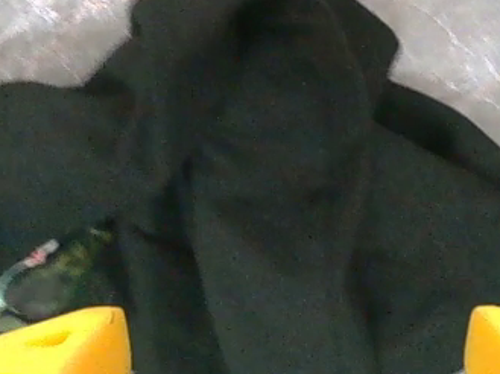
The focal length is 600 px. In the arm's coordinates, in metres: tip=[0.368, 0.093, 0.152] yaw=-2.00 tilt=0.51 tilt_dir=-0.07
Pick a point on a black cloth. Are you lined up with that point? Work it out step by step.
Black cloth: at (316, 222)
Spot straight below the gripper: (358, 225)
Error right in the picture ≈ -0.013 m
Error up in the picture ≈ 0.000 m
Picture right, in the arm's axes = (cos(yaw), sin(yaw)) = (cos(-2.00), sin(-2.00)) = (-0.416, -0.909)
Picture up, in the arm's axes = (-sin(yaw), cos(yaw)) = (0.909, -0.416)
Move = error right × picture right + error up × picture up = -0.013 × (-0.416, -0.909) + 0.000 × (0.909, -0.416) = (0.005, 0.012) m
Target = tip + move = (0.368, 0.093) + (0.005, 0.012) = (0.373, 0.105) m
Length of the move = √(0.005² + 0.012²) = 0.013 m
Lined up (within 0.02 m)? 0.013 < 0.02, so yes
